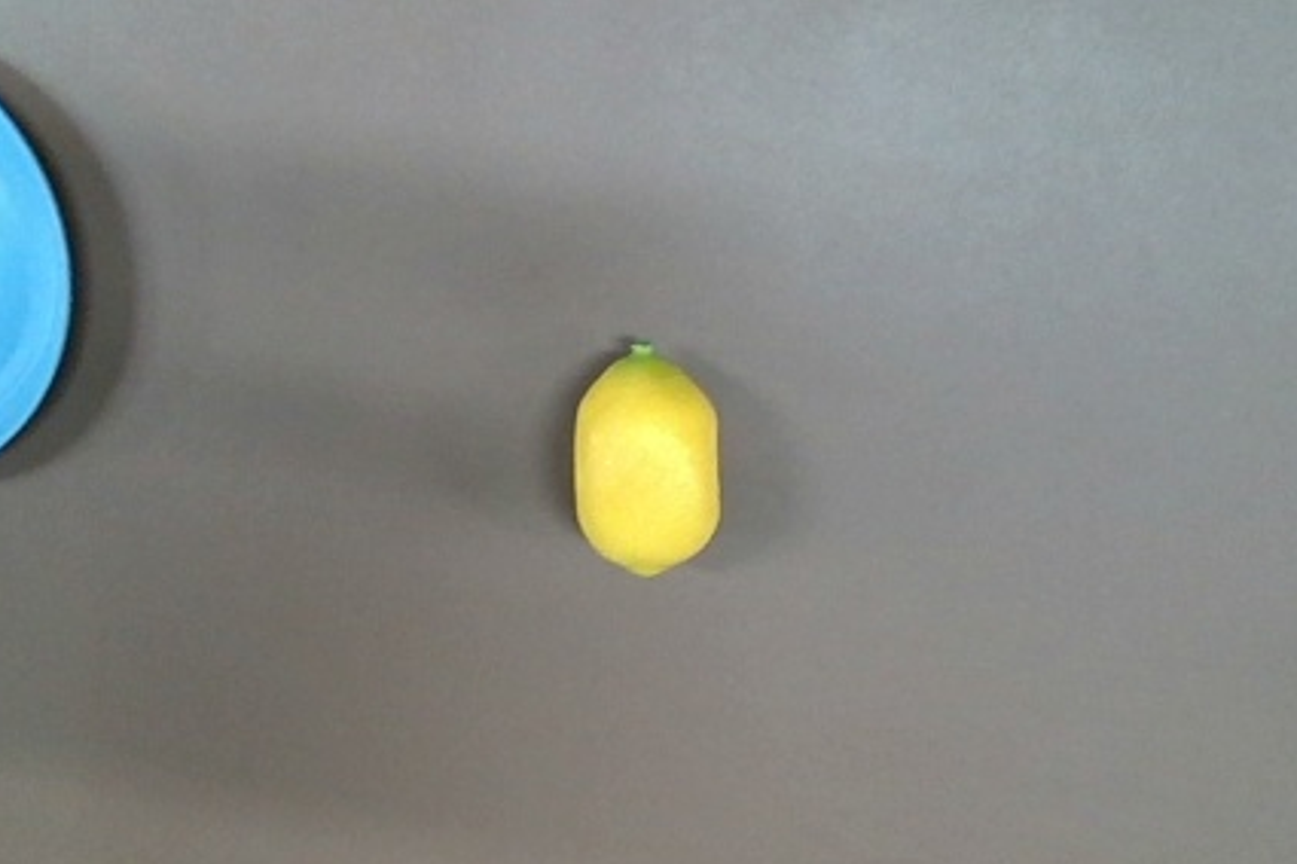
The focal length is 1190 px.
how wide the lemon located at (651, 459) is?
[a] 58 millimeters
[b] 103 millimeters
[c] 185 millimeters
a
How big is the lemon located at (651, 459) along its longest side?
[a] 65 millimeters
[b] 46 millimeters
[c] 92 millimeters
c
